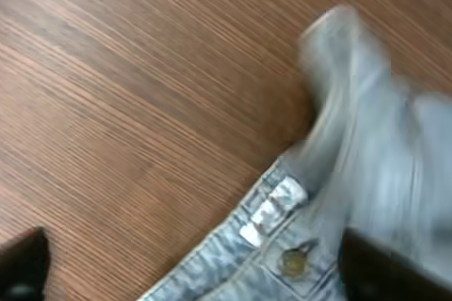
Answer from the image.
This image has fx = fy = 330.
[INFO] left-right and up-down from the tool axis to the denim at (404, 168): right 13.9 centimeters; down 4.8 centimeters
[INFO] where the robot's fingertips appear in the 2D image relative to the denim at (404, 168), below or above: below
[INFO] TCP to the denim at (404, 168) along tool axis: 11.4 centimeters
